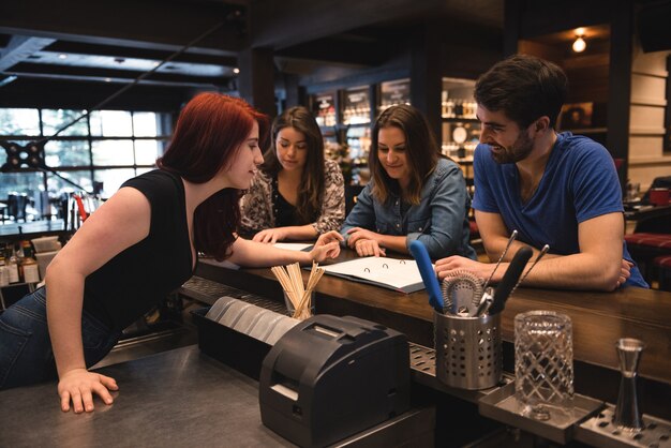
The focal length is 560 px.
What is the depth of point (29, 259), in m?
3.701
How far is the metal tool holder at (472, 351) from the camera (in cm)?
98.7
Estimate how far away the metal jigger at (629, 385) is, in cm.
85.0
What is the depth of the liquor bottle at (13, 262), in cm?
364.6
